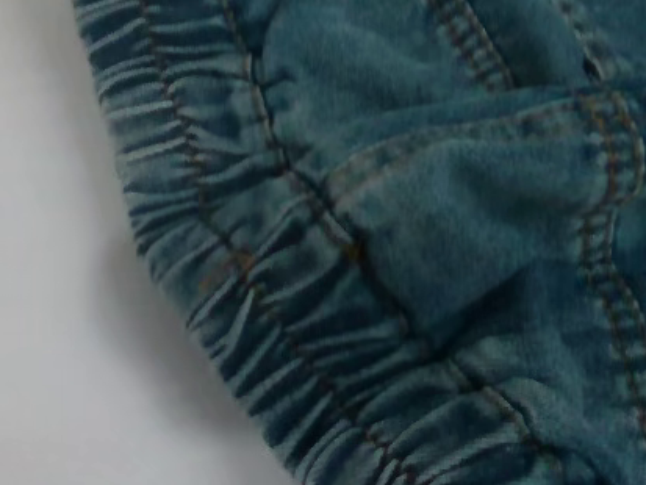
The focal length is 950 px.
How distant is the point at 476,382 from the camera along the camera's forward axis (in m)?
0.254

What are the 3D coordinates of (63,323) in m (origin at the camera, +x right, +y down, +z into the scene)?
(-0.072, 0.022, 0.263)

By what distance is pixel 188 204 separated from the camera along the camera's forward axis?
270 mm

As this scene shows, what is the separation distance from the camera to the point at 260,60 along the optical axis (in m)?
0.291

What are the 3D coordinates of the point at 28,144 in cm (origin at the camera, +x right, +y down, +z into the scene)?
(-8.8, -2.9, 28.3)

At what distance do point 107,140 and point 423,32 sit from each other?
104mm

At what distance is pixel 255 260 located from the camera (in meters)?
0.260

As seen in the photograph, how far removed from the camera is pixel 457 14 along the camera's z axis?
0.301 meters

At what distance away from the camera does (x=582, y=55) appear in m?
0.299

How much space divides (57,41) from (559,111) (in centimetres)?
15.6

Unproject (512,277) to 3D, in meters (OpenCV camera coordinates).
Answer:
(0.052, 0.010, 0.264)

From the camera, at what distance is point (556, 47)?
0.299m

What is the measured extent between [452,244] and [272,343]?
0.182 ft

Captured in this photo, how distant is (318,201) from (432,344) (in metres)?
0.050

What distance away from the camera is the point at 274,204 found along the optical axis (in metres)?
0.268

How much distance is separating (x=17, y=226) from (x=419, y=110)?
12.3 cm

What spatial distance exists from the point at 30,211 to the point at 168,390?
0.221 feet

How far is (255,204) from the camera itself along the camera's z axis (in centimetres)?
26.9
